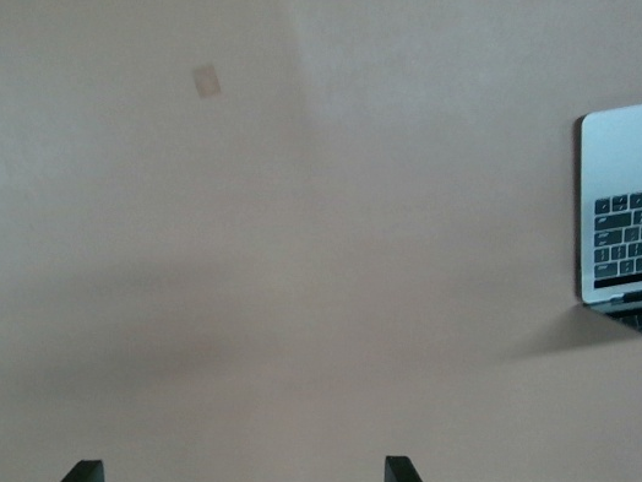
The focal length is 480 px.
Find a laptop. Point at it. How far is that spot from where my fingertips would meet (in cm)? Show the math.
Where the fingertips would meet: at (247, 467), depth ~ 16.4 cm
Laptop: at (623, 146), depth ~ 50.0 cm
Ahead = object depth - fingertip depth = 50.0 - 16.4 = 33.6 cm
Right of the fingertips ~ 37.8 cm
Down from the fingertips ~ -21.2 cm
Distance = sqrt(ahead**2 + right**2 + down**2) = sqrt(33.6**2 + 37.8**2 + (-21.2)**2) = 54.8 cm
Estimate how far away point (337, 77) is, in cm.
48.6
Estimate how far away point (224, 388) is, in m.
0.578
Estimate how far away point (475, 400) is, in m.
0.584
